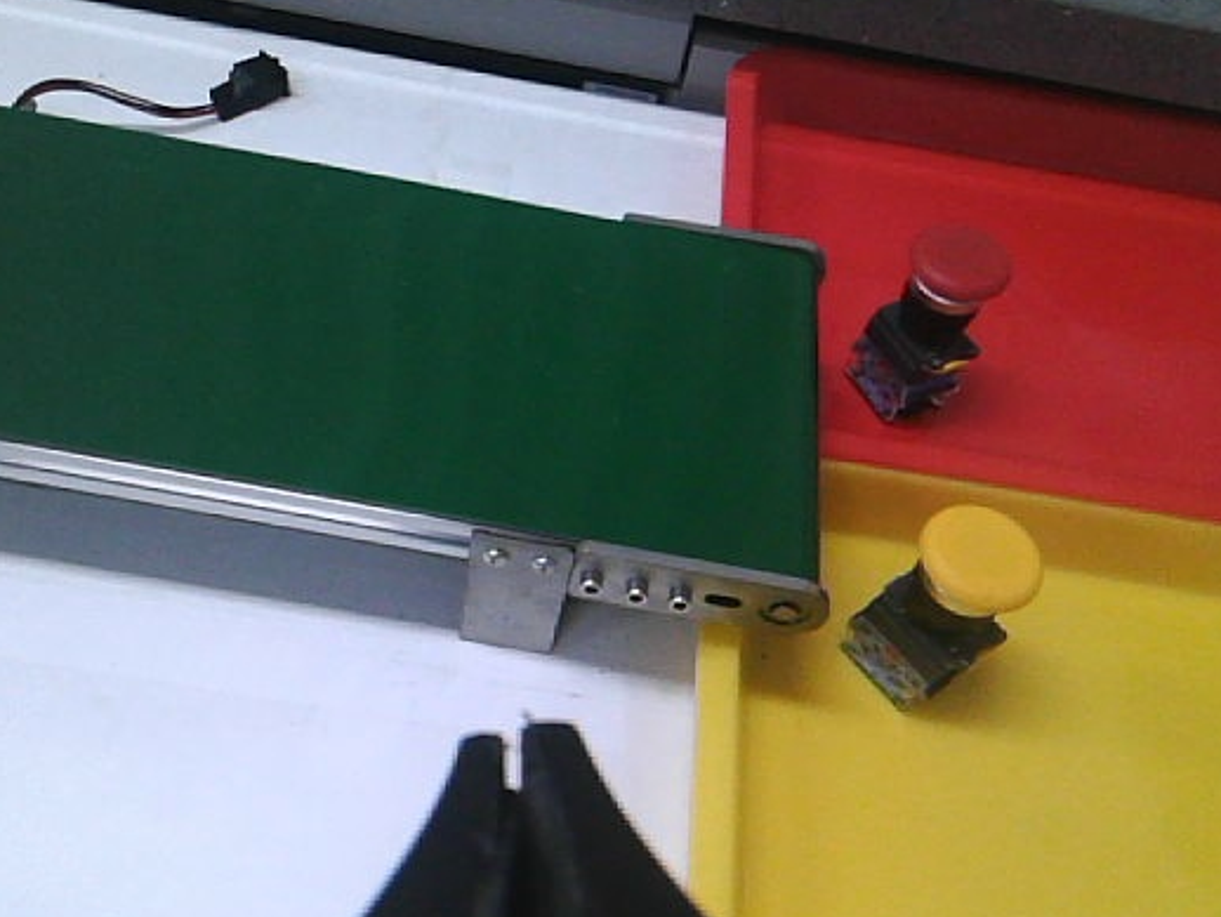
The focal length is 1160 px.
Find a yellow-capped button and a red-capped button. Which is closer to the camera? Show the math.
Yellow-capped button: pixel (979, 559), depth ≈ 36.1 cm
Red-capped button: pixel (965, 269), depth ≈ 43.3 cm
Compare the depths: 36.1 < 43.3
Closer to the camera: yellow-capped button
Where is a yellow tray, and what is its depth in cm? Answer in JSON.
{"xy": [1005, 878], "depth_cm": 38.1}
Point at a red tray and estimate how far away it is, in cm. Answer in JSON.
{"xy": [1116, 387], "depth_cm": 51.1}
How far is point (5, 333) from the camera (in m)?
0.39
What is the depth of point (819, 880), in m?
0.38
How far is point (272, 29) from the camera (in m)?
0.61
